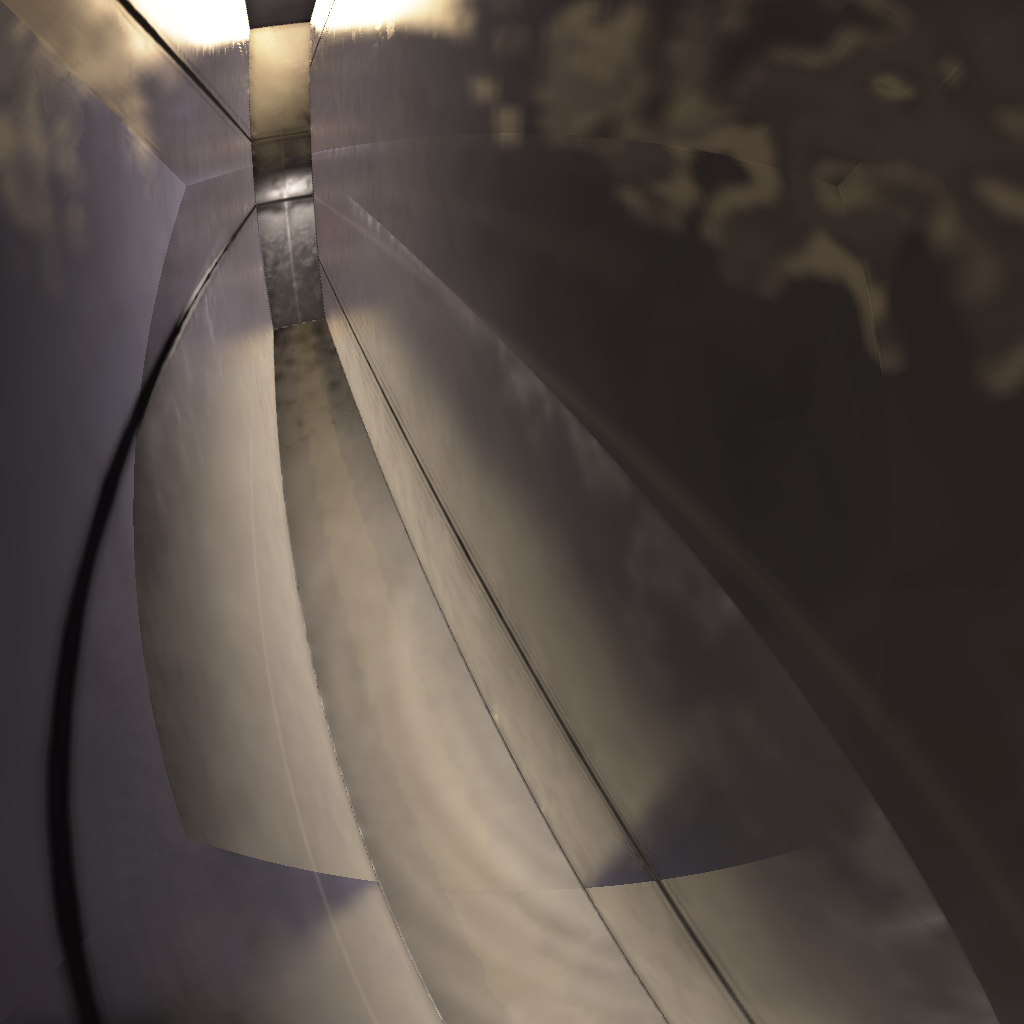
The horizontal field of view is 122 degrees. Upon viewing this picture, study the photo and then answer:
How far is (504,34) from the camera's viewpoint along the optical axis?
0.131 meters

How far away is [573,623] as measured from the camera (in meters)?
0.228

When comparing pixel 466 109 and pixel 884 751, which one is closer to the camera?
pixel 884 751

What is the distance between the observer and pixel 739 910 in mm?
138

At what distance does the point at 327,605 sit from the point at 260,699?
34.2 centimetres

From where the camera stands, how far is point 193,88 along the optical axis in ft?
0.776

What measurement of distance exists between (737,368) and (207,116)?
22.55 inches

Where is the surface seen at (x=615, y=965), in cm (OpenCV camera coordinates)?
(9.1, 40.0, 28.4)

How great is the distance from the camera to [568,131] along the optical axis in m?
0.126

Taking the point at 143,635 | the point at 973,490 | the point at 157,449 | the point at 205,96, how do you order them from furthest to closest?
1. the point at 205,96
2. the point at 157,449
3. the point at 143,635
4. the point at 973,490

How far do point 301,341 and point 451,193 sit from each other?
117.9 centimetres

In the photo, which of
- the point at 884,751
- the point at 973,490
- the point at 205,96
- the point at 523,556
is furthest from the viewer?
the point at 205,96

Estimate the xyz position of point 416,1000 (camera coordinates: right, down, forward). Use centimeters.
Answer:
(-7.0, 35.9, 21.8)

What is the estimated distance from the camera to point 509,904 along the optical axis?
0.332 meters

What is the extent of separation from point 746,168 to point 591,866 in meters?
0.421

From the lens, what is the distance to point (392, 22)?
234 mm

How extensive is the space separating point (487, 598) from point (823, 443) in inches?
11.81

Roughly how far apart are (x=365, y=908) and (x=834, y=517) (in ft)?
1.200

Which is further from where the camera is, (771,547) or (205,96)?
(205,96)

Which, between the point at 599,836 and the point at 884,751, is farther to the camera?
the point at 599,836

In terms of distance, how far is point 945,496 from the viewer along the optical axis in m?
0.062

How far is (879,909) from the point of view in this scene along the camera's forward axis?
0.075m

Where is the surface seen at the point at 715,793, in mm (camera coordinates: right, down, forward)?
(75, 104, 146)
